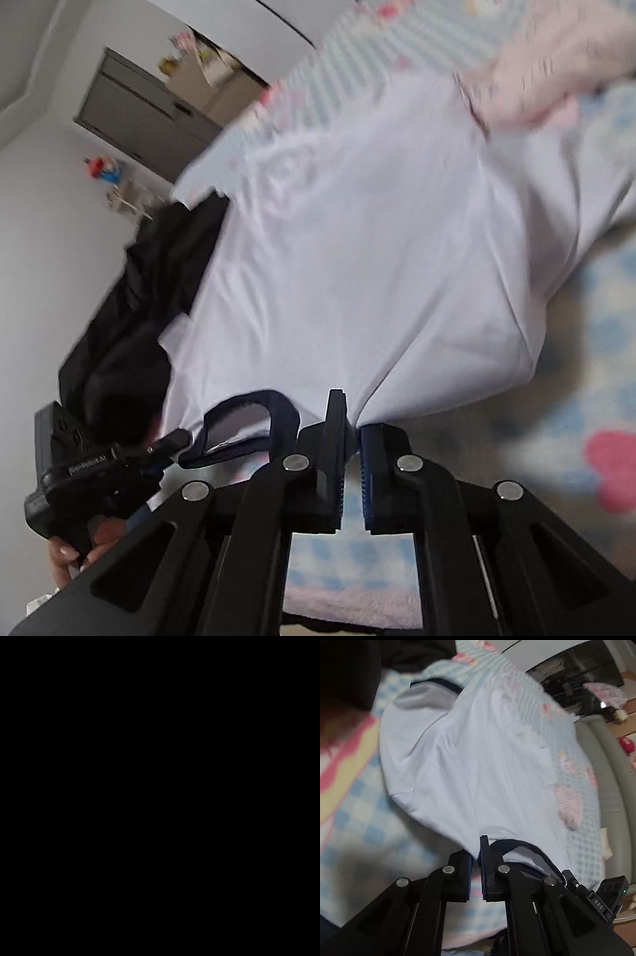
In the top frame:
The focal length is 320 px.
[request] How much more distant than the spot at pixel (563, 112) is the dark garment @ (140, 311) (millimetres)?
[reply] roughly 361 mm
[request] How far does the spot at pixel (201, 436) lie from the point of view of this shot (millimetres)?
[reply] roughly 240 mm
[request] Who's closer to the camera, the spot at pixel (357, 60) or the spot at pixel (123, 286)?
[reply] the spot at pixel (357, 60)
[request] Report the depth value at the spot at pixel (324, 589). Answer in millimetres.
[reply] roughly 135 mm
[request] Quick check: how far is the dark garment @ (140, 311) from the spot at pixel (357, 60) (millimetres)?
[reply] roughly 607 mm
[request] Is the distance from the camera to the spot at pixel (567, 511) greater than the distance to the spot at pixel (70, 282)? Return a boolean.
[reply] false
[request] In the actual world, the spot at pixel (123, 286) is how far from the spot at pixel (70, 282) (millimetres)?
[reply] roughly 1918 mm
